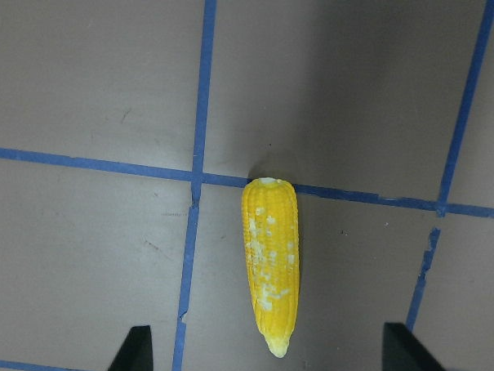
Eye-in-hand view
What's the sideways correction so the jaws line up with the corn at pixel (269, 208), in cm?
1.6 cm right
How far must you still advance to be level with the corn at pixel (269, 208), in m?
around 0.162 m
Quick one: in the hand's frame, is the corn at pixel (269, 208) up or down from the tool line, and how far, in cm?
3.0 cm up
